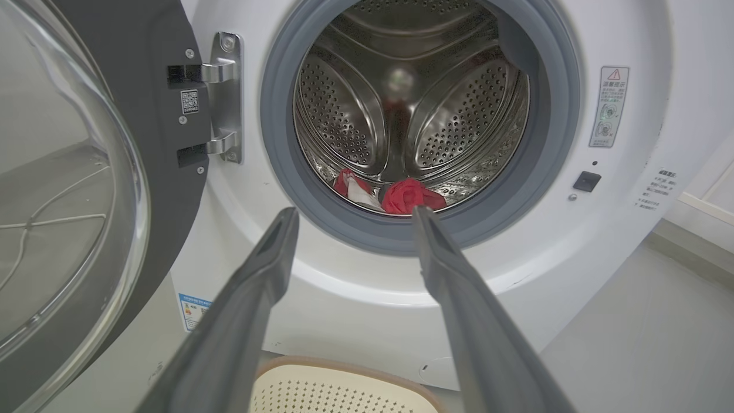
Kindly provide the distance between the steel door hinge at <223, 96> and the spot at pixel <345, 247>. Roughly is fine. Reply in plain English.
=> A straight line from the steel door hinge at <223, 96> to the spot at pixel <345, 247> would be 24 cm long.
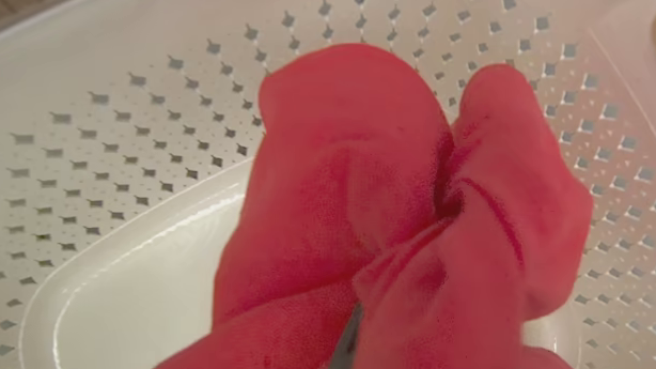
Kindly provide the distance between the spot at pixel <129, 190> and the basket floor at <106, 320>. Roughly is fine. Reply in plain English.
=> A straight line from the spot at pixel <129, 190> to the basket floor at <106, 320> would be 8 cm long.
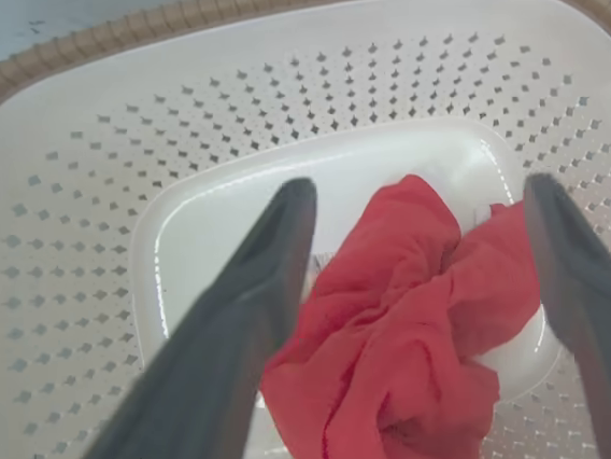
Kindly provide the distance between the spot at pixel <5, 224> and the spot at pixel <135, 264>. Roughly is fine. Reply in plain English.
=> A straight line from the spot at pixel <5, 224> to the spot at pixel <135, 264> would be 9 cm long.
